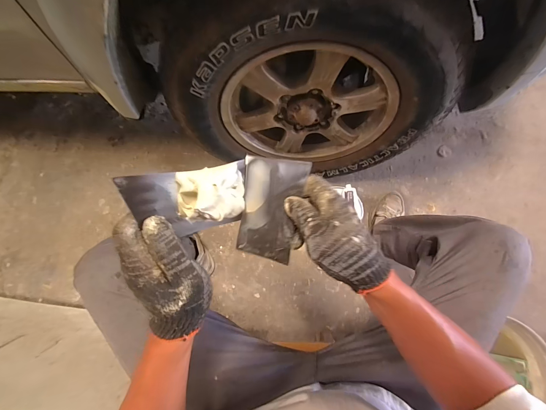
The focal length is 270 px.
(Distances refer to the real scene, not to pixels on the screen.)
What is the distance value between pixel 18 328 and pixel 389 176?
116.2 centimetres

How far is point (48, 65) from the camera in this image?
3.882 feet

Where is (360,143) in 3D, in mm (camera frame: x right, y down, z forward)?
(253, -178, 781)

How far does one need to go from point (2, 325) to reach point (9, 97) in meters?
0.99

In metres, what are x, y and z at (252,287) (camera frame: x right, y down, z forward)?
(-0.067, 0.263, 0.862)

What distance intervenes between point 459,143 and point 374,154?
48.6 centimetres

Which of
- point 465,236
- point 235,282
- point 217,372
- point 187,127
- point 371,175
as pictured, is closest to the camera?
point 217,372

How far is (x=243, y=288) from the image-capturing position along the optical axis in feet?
2.83

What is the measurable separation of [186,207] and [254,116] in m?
0.52

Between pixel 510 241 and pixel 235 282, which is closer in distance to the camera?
pixel 510 241

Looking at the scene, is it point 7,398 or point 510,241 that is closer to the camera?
point 510,241

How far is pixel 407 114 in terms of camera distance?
629 mm

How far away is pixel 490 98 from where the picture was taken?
0.60m

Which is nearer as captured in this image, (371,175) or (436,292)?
(436,292)

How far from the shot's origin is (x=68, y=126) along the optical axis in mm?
1045

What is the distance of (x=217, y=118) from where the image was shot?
0.67 metres

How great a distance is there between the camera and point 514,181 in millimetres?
1001

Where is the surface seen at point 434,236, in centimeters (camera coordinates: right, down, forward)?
(29.7, 5.8, 49.3)

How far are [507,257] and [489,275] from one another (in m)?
0.04

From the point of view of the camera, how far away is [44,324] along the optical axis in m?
0.65

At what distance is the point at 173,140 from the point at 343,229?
92.1 centimetres

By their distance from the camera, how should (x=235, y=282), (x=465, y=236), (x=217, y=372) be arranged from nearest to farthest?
(x=217, y=372)
(x=465, y=236)
(x=235, y=282)

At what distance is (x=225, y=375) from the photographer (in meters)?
0.40
